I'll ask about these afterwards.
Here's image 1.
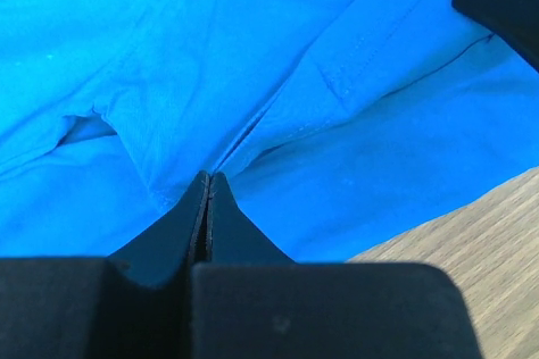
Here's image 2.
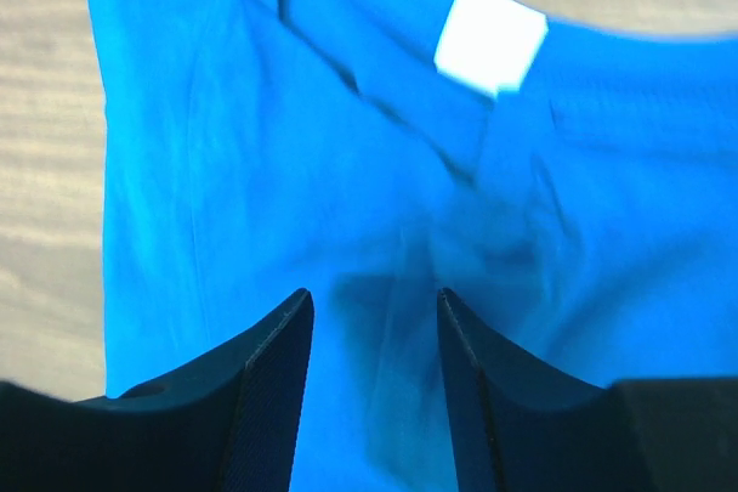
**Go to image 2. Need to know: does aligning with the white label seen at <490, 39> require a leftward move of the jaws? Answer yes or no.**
No.

